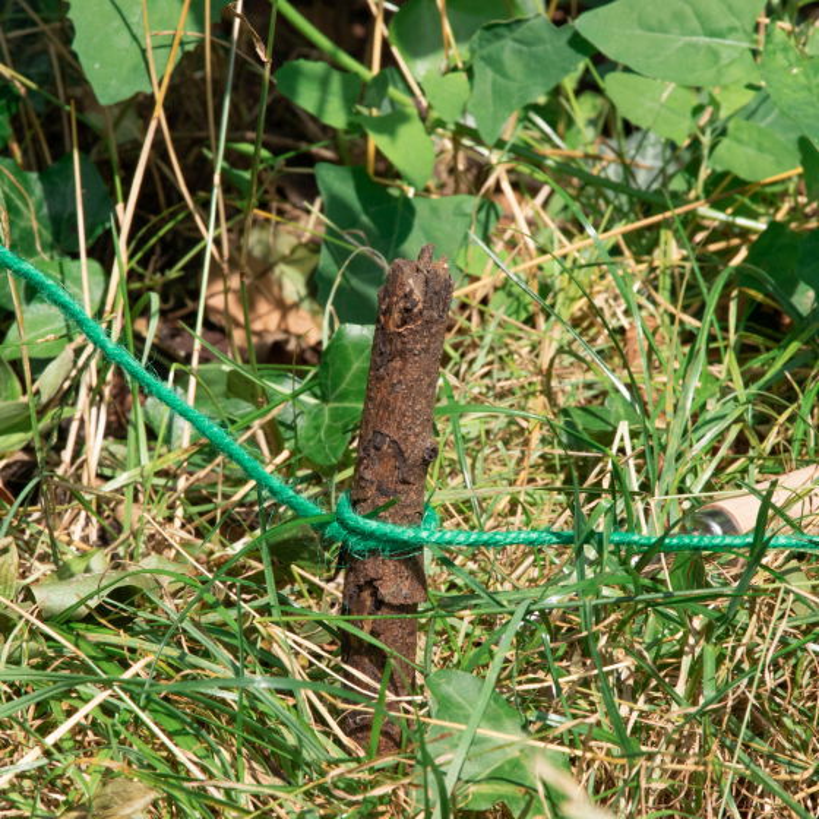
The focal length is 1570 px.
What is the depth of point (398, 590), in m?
0.592
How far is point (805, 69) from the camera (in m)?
0.737
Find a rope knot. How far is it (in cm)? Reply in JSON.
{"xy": [378, 533], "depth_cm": 57.2}
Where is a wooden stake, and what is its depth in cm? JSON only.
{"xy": [395, 473], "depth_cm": 57.6}
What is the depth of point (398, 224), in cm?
83.3
